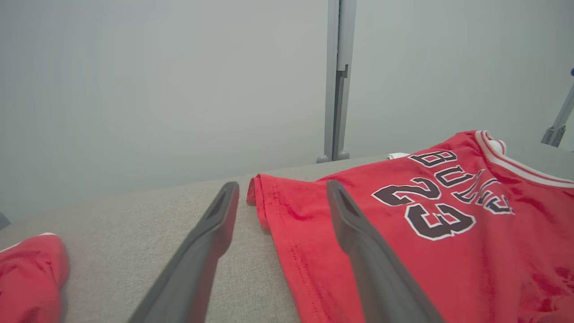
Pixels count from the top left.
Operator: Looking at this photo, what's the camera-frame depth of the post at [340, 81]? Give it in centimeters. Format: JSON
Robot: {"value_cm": 62.3}
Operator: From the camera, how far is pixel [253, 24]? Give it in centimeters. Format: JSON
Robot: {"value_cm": 50.3}
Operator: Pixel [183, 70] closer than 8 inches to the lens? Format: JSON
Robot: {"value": false}
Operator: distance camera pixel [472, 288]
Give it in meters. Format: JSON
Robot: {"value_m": 0.158}
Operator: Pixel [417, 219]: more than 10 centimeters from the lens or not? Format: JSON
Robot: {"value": true}
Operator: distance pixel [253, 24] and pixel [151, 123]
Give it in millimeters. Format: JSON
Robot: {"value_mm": 341}
